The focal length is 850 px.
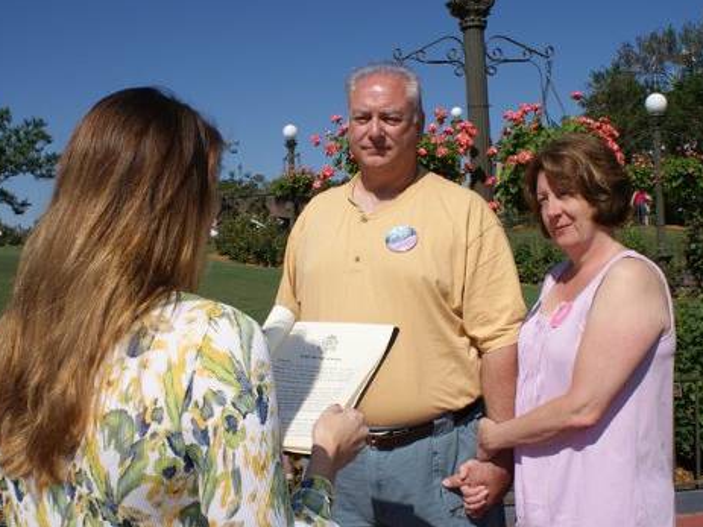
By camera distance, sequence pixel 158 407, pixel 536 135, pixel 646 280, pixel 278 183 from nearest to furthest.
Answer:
pixel 158 407, pixel 646 280, pixel 536 135, pixel 278 183

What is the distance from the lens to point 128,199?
4.15ft

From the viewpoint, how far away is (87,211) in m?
1.26

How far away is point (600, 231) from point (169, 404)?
1327mm

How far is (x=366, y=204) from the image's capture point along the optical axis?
99.6 inches

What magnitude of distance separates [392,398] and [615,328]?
67 cm

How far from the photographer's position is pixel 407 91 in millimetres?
2426

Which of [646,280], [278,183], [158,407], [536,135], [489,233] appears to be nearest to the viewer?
[158,407]

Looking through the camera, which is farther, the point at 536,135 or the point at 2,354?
the point at 536,135

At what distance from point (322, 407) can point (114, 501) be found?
1.62 ft

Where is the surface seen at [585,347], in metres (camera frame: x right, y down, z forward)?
(0.54, 0.19, 1.94)

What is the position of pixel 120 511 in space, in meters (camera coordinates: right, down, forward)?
(-0.34, 0.36, 1.24)

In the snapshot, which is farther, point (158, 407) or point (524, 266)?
point (524, 266)

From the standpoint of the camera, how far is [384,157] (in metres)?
2.42

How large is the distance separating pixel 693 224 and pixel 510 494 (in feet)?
30.5

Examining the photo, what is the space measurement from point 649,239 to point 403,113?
1699 centimetres

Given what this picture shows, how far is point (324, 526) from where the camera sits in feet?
4.57

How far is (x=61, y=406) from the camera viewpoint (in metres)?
1.22

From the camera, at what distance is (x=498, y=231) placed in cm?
237

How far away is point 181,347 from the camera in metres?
1.20

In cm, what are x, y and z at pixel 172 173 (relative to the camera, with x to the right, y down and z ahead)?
(-27, -14, 129)

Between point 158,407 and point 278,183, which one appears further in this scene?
point 278,183

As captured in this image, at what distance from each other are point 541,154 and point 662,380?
2.09 feet
